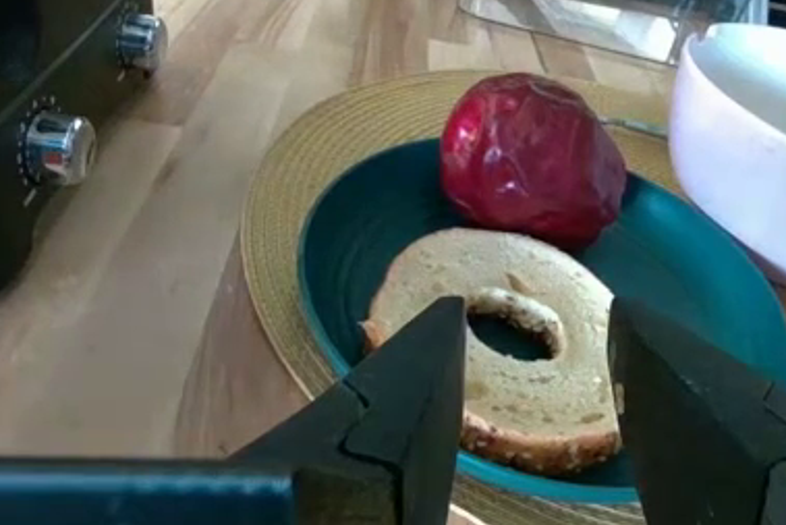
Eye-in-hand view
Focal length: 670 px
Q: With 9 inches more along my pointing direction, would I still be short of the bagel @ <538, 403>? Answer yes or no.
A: no
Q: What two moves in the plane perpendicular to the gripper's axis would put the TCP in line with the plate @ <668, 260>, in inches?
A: To line the gripper up with the plate @ <668, 260> in its own frame, it should move 3.0 inches right and 3.1 inches down.
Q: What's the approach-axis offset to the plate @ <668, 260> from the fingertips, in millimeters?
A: Close to 201 millimeters.
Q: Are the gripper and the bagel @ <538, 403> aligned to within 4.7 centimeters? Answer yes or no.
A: no
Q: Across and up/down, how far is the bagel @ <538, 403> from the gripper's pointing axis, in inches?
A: The gripper should go 0.3 inches right and 3.2 inches down.
